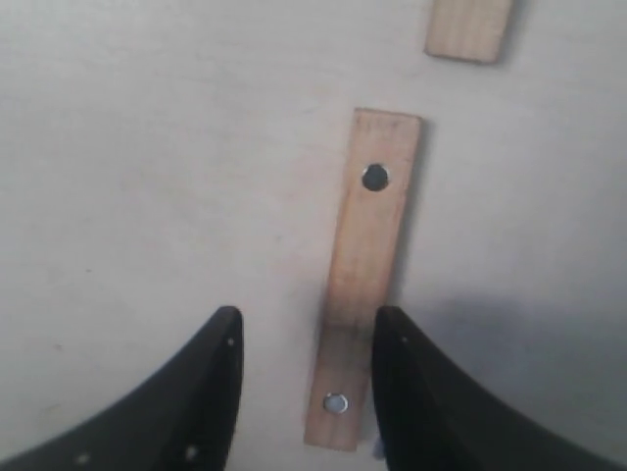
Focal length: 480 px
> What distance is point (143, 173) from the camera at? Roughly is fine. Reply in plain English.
The camera sees point (143, 173) at a depth of 6 in.
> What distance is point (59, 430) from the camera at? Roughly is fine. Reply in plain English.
The camera sees point (59, 430) at a depth of 7 in.
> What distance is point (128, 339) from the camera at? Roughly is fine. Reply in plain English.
The camera sees point (128, 339) at a depth of 6 in.
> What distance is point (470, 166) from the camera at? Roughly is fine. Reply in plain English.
The camera sees point (470, 166) at a depth of 5 in.
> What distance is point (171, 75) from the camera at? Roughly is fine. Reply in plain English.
The camera sees point (171, 75) at a depth of 5 in.
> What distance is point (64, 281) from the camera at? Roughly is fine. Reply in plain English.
The camera sees point (64, 281) at a depth of 6 in.
